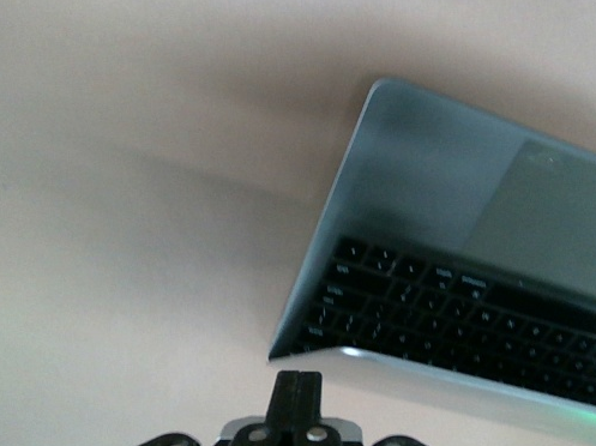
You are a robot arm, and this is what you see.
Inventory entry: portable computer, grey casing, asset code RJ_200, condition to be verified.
Prompt: Are the camera and the surface at [259, 152] more than 0.4m apart? Format: JSON
Response: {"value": false}

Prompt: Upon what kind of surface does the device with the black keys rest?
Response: A plain, pale surface

Prompt: From the camera's viewpoint, is the surface at [74, 300] closer in than the surface at [509, 260]? Format: JSON
Response: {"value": false}

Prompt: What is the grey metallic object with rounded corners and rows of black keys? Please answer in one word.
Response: Laptop

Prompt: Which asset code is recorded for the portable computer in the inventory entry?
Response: RJ_200

Prompt: 0.7m: is the keyboard at pixel [467, 327] farther than that from the camera? Format: JSON
Response: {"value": false}

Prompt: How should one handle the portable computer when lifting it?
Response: Grip its base firmly and gently

